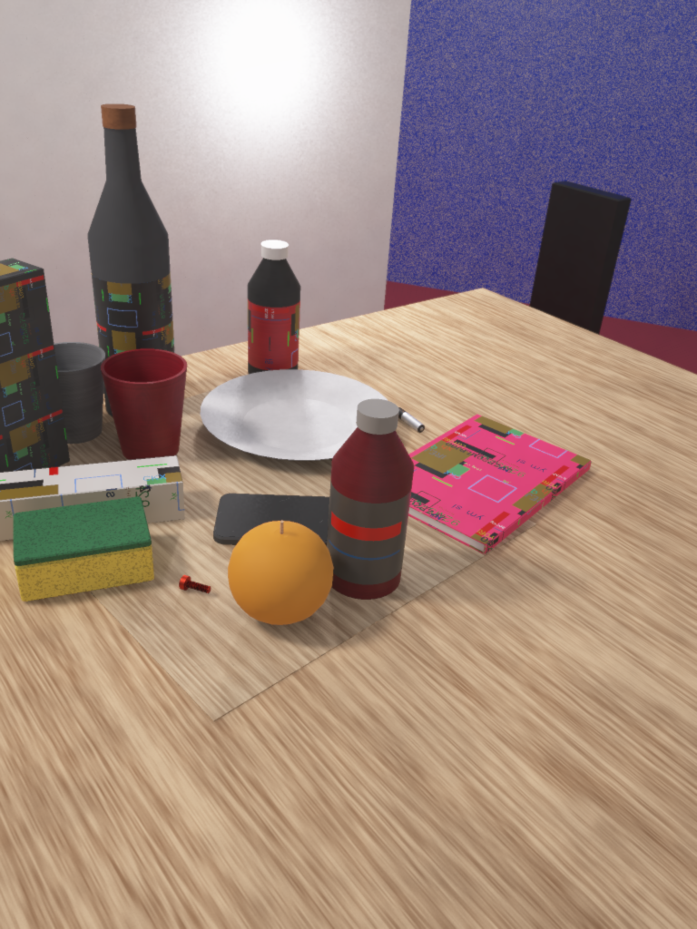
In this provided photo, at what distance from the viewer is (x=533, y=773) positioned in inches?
19.51

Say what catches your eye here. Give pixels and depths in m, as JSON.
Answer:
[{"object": "book", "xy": [487, 481], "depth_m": 0.764}, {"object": "cup", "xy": [146, 403], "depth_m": 0.730}]

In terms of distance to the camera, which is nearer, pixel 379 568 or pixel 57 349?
pixel 379 568

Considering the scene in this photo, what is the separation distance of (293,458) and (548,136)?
126.68 inches

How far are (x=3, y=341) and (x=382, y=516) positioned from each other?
0.35m

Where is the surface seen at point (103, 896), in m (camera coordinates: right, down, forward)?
(-0.126, 0.223, 0.414)

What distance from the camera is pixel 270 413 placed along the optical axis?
86.9 centimetres

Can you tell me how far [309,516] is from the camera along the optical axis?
70.0cm

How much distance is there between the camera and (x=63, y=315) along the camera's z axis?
3.724ft

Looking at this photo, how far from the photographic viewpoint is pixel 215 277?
126.3 centimetres

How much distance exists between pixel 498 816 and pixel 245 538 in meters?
0.25

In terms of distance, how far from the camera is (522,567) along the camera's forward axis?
26.47 inches

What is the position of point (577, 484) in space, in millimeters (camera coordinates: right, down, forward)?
(227, 19, 793)

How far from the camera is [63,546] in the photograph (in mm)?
592

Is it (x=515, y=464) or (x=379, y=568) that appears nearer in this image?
(x=379, y=568)

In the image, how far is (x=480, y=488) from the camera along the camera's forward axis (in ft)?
2.47

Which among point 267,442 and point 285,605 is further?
point 267,442

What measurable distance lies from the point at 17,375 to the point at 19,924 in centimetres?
43.4
